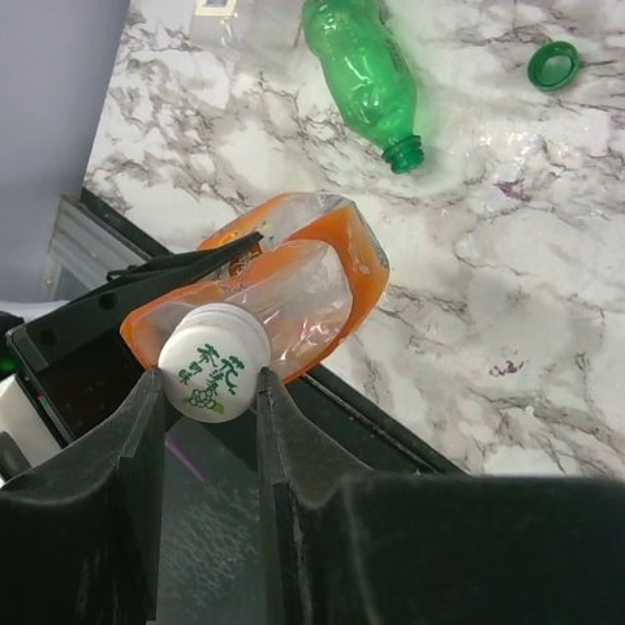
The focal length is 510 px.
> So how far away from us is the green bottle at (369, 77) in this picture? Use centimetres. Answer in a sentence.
The green bottle at (369, 77) is at a depth of 38.5 cm.
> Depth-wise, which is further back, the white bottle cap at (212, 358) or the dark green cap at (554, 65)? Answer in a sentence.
Comparing how far the white bottle cap at (212, 358) and the dark green cap at (554, 65) are from the camera, the farther is the dark green cap.
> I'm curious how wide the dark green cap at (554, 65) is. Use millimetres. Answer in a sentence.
The real-world width of the dark green cap at (554, 65) is close to 30 mm.
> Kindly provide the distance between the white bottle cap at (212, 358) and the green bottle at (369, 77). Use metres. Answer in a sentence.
The direct distance between the white bottle cap at (212, 358) and the green bottle at (369, 77) works out to 0.329 m.
